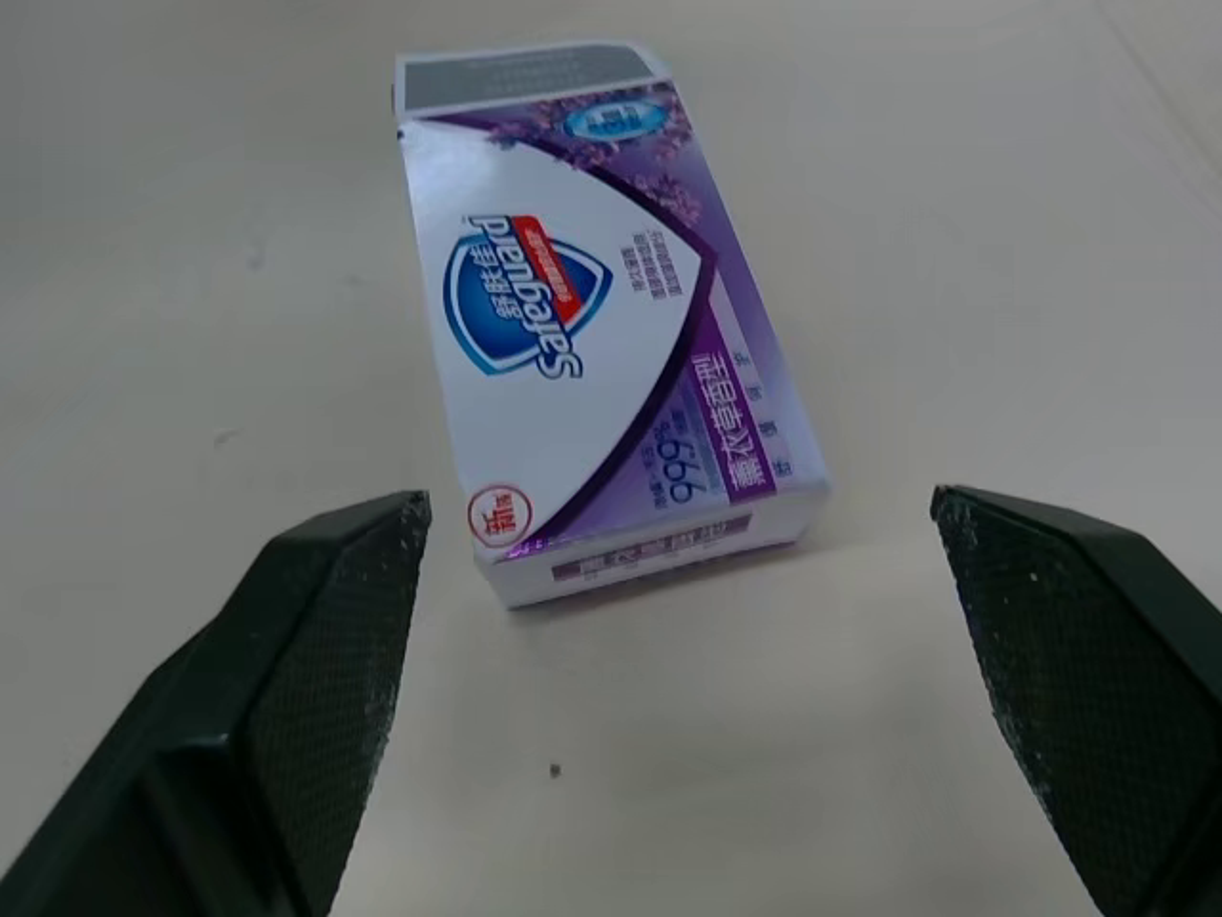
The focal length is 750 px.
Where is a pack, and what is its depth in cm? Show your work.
Position in the image: (600, 308)
Endpoints: (433, 338), (748, 265)
Span in the image = √((748 − 433)² + (338 − 265)²) = 323 px
Physical span ≈ 5.9 cm
Distance from the camera = focal length × physical span ÷ span in the image = 750 × 5.9 ÷ 323 = 13.7 cm
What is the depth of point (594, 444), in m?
0.125
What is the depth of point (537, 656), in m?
0.142
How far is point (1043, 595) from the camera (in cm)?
7.8
